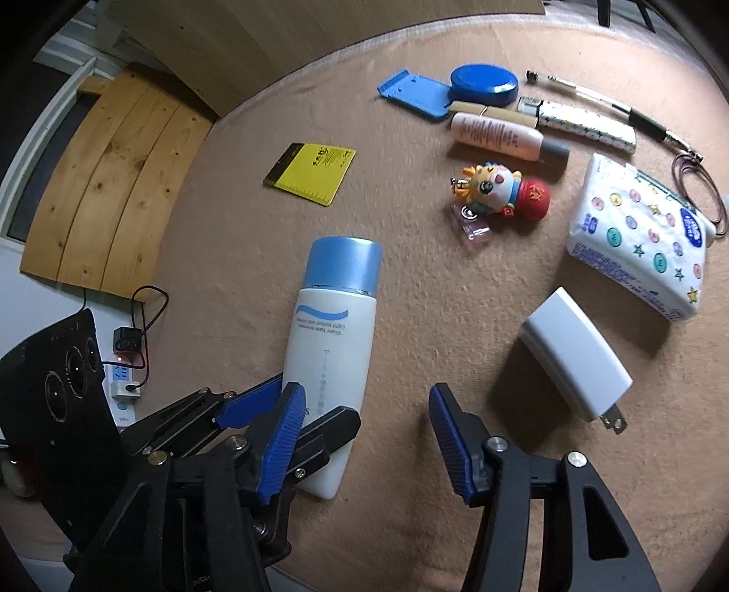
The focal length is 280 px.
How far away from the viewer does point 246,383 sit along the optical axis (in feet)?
0.650

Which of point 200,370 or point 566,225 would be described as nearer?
point 566,225

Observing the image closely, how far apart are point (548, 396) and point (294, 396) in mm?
112

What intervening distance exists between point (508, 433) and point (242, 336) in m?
0.195

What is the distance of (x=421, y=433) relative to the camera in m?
0.131

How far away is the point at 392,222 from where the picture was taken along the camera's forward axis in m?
0.161

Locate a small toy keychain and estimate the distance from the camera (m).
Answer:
[501, 191], 0.116 m

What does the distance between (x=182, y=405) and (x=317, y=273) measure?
11.7 centimetres

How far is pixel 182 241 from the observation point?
0.315 metres

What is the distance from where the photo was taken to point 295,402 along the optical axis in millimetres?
106

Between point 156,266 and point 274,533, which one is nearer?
point 274,533

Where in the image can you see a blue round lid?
[484,84]

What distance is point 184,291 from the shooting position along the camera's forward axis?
11.02 inches

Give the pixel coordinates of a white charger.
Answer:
[577,360]

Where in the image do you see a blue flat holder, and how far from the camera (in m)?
(415,93), 0.168 m

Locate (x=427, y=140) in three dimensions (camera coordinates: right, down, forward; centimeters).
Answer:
(4.1, -11.8, 16.0)

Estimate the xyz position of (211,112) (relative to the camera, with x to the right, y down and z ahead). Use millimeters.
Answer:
(-312, -408, 392)

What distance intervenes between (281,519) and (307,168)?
0.770 feet

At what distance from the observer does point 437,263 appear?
0.144 metres

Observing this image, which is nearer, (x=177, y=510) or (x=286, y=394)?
(x=177, y=510)

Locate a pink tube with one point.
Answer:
(506,136)

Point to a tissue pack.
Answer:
(638, 237)

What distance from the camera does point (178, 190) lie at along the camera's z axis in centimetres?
37.8
